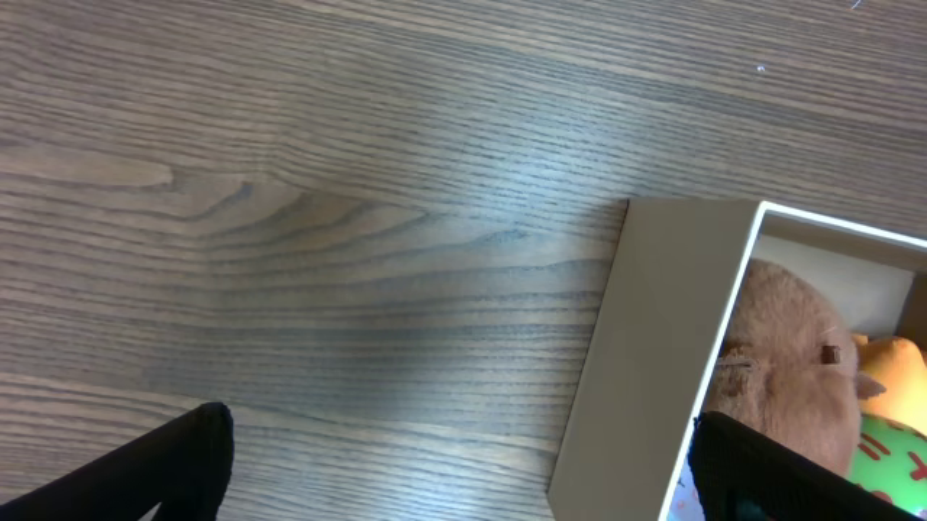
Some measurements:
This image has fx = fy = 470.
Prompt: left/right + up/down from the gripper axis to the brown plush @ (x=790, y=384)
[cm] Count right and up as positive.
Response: (+11.8, -4.2)

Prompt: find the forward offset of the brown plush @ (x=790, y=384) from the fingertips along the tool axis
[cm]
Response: 6.2

